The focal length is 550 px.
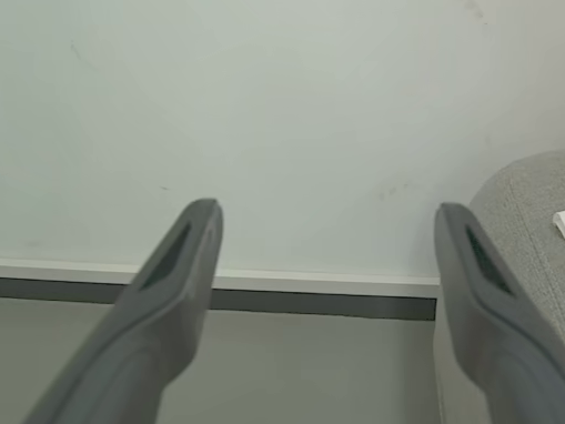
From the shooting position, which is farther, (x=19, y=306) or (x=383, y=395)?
(x=19, y=306)

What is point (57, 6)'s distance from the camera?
598 mm

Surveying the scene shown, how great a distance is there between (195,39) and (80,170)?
9.45 inches

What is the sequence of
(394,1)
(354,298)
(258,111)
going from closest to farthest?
(394,1) → (258,111) → (354,298)

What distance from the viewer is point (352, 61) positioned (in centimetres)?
58.1

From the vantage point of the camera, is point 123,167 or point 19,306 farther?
point 19,306

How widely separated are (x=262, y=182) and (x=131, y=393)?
1.997 ft

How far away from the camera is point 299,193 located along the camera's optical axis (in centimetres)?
68.4

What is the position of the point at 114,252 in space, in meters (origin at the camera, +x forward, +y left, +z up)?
(0.779, 0.232, -0.055)

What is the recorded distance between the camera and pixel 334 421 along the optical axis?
64.1 centimetres

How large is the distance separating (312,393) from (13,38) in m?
0.539

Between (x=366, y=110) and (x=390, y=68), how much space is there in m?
0.056

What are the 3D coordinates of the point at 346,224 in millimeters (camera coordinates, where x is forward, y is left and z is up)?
(699, -81, -16)

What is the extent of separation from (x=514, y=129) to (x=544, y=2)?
0.141 meters

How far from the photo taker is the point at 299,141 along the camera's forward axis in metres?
0.643

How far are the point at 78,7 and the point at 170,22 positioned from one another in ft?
0.331

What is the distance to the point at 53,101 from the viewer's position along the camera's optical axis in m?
0.663

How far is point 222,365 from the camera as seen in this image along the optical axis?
0.722 m

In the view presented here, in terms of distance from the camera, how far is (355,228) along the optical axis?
701mm

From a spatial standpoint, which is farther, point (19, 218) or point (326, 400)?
point (19, 218)

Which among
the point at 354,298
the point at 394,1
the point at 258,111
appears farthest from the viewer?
the point at 354,298

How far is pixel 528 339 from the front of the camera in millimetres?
76

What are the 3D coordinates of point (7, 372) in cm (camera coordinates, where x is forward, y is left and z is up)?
(73.2, 35.1, -20.4)
